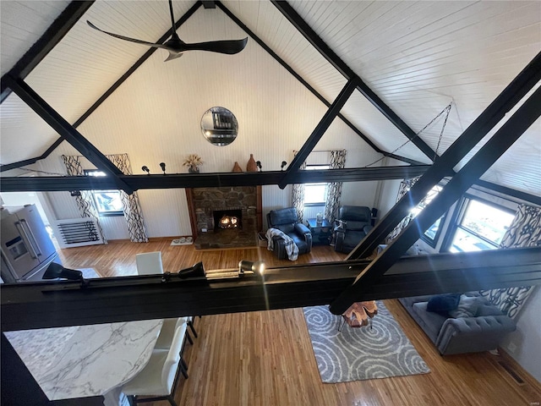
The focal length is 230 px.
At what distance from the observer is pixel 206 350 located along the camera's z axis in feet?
11.3

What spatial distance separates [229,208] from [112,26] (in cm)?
408

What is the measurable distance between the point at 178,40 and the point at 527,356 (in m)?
5.72

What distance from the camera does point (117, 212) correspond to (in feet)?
19.1

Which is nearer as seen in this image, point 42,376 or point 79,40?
point 42,376

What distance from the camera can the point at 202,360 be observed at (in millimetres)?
3299

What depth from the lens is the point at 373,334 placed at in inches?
146

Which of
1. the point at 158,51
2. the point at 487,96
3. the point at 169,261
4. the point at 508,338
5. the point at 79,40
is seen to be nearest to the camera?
the point at 487,96

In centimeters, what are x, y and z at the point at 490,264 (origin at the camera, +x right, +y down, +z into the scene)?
(94, 26, 96)

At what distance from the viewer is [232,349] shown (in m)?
3.45

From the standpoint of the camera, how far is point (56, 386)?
6.62 ft

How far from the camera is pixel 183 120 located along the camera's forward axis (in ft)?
16.6

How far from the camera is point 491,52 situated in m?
1.58

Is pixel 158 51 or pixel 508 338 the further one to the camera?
pixel 158 51

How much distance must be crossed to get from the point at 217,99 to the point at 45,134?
3380 millimetres

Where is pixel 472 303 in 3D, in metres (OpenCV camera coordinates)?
(3.10, 1.54, 3.46)

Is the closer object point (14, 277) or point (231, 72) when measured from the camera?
point (14, 277)

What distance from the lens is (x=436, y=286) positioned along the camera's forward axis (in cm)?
99

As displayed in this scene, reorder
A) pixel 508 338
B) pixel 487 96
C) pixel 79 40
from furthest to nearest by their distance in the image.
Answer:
pixel 508 338
pixel 79 40
pixel 487 96

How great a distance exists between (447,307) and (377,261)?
144 inches

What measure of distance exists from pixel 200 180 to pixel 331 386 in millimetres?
3293

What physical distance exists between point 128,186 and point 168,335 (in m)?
2.04

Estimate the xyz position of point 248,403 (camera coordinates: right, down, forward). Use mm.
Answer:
(-269, 2497, 2822)
